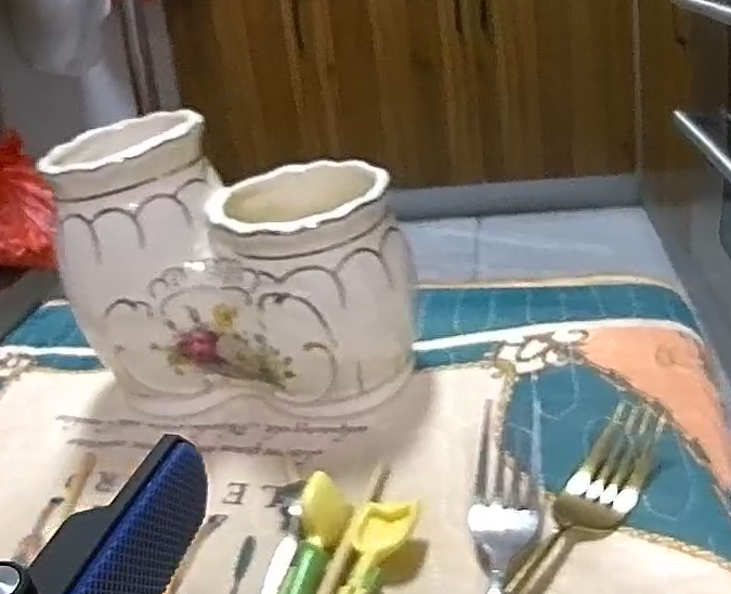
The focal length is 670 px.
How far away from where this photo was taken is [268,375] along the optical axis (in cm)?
29.4

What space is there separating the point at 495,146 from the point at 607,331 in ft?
4.60

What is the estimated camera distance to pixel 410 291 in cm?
29.9

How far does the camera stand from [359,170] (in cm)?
30.8

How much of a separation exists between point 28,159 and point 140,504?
769mm

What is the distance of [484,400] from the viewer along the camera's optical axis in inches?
11.73

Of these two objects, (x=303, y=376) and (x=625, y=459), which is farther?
(x=303, y=376)

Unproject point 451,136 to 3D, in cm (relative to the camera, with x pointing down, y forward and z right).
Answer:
(-40.7, 164.8, 21.2)

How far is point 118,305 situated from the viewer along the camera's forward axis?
0.28 metres

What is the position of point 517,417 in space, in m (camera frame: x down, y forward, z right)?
(0.053, 0.282, 0.065)

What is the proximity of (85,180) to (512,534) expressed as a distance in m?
0.22

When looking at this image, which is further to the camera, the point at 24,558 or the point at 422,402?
the point at 422,402

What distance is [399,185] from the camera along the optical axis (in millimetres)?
1742

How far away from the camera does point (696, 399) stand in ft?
0.87

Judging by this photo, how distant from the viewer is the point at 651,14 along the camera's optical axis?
1252 millimetres

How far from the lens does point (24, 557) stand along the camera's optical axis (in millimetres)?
245

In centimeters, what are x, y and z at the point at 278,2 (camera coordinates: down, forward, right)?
(-72.5, 154.9, -23.6)

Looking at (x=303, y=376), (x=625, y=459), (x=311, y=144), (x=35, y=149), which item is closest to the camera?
(x=625, y=459)

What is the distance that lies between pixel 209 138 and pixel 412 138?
562 millimetres

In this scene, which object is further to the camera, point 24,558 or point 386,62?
point 386,62

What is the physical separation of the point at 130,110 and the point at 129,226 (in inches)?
52.80

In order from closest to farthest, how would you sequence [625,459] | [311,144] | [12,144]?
[625,459], [12,144], [311,144]

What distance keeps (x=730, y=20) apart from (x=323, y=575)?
783 mm
